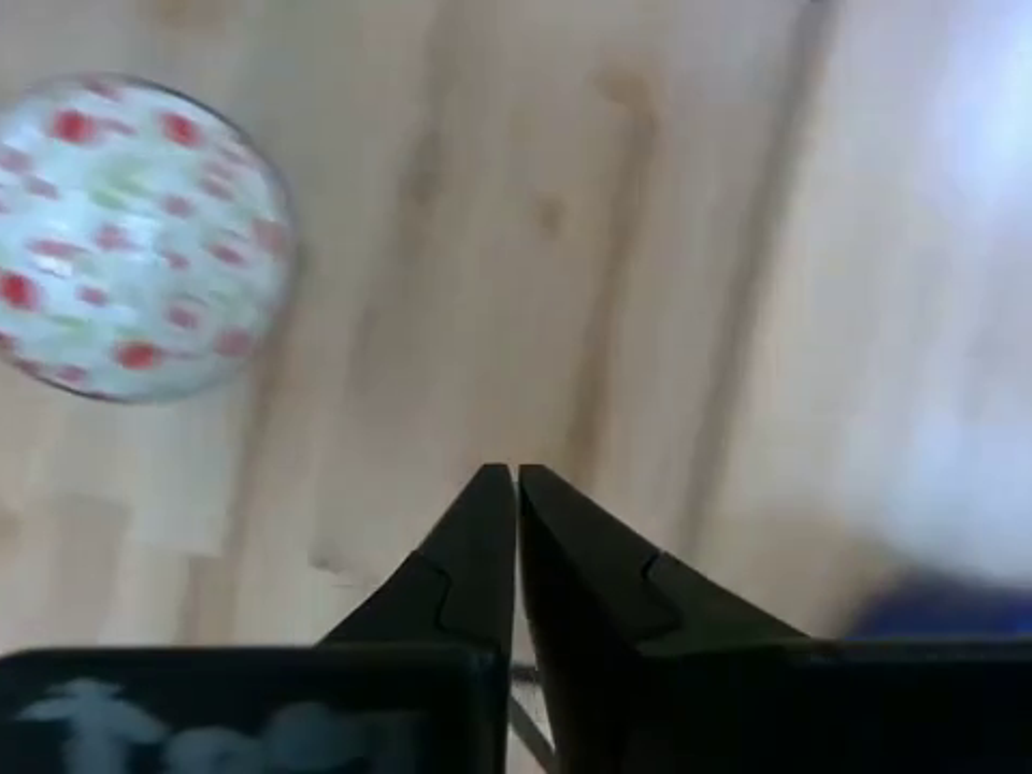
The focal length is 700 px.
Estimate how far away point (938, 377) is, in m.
0.253
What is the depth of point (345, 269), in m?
0.340
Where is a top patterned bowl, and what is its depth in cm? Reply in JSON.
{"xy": [115, 235], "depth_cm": 30.4}
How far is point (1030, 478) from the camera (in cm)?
26.8
